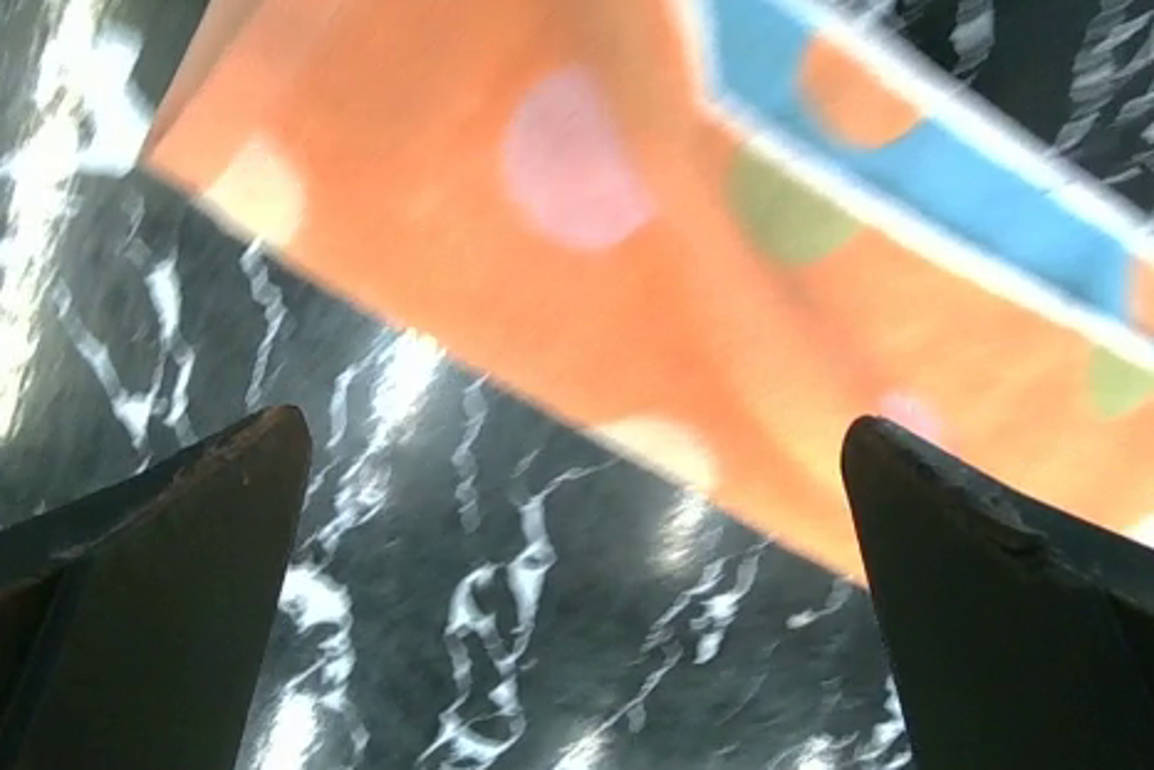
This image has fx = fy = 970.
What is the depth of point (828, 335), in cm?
27.3
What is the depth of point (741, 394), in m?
0.273
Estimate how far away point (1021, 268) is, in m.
0.290
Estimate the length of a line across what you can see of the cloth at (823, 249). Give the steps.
Physical span ≈ 13.4 cm
Endpoints: (691, 484), (927, 66)
Span in the image = √((927 − 691)² + (484 − 66)²) = 480 px
